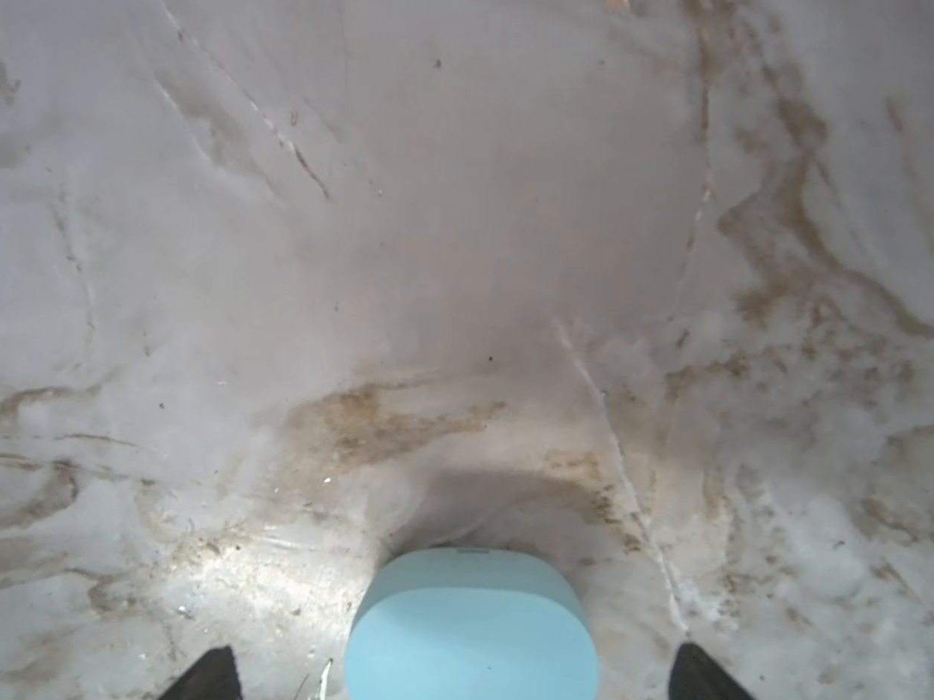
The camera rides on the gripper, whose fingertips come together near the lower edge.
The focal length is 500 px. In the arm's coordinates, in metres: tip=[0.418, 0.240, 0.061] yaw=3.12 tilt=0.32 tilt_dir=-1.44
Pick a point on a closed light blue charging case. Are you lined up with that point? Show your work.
Closed light blue charging case: at (468, 653)
Spot straight below the gripper: (461, 620)
Error right in the picture ≈ 0.001 m
Error up in the picture ≈ -0.007 m
Picture right, in the arm's axes = (cos(yaw), sin(yaw)) = (cos(3.12), sin(3.12)) = (-1.000, 0.022)
Picture up, in the arm's axes = (-sin(yaw), cos(yaw)) = (-0.022, -1.000)
Move = error right × picture right + error up × picture up = 0.001 × (-1.000, 0.022) + (-0.007) × (-0.022, -1.000) = (-0.001, 0.007) m
Goal = tip + move = (0.418, 0.240) + (-0.001, 0.007) = (0.417, 0.247) m
Distance to move = √((-0.001)² + 0.007²) = 0.007 m
Lined up (within 0.02 m)? 0.007 < 0.02, so yes
